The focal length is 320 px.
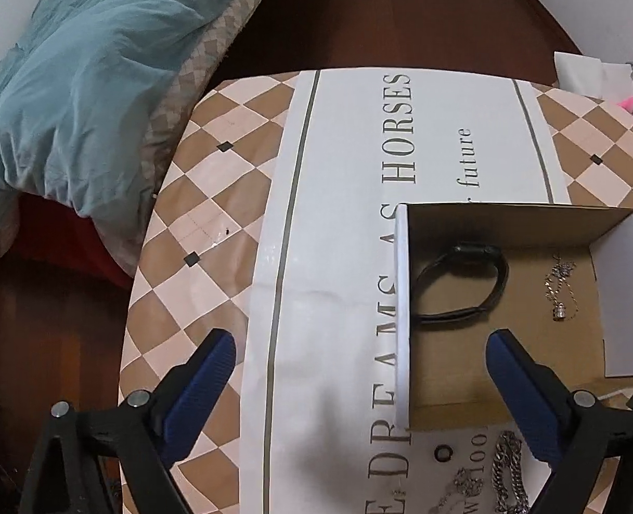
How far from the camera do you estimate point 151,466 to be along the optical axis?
49mm

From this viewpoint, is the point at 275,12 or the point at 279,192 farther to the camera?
the point at 275,12

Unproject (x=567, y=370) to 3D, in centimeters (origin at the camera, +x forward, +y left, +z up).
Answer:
(17.2, -18.3, -8.9)

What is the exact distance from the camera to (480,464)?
169 mm

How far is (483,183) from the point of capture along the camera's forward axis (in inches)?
9.33

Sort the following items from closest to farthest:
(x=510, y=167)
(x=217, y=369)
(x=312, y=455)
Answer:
1. (x=217, y=369)
2. (x=312, y=455)
3. (x=510, y=167)

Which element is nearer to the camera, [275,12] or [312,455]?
[312,455]

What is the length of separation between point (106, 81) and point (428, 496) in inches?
18.72

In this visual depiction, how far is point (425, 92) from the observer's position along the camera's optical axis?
11.07 inches

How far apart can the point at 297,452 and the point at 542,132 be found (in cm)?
35.9

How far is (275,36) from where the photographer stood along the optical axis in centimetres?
108.1

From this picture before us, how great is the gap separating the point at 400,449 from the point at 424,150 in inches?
9.58

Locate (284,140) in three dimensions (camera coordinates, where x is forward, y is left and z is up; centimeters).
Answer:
(29.0, 3.3, 11.0)

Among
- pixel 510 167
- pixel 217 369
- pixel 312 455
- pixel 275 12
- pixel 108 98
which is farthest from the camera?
pixel 275 12

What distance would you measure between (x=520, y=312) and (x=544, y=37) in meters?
1.45

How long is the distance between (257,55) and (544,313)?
49.48 inches

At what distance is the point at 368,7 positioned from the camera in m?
1.07

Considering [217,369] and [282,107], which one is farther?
[282,107]

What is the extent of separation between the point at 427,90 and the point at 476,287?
20.8 cm

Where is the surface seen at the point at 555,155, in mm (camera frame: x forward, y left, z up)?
(231, -227, 97)

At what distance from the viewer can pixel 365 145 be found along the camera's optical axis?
0.888 feet

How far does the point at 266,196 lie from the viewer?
0.27 meters

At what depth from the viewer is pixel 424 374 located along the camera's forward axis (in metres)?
0.20
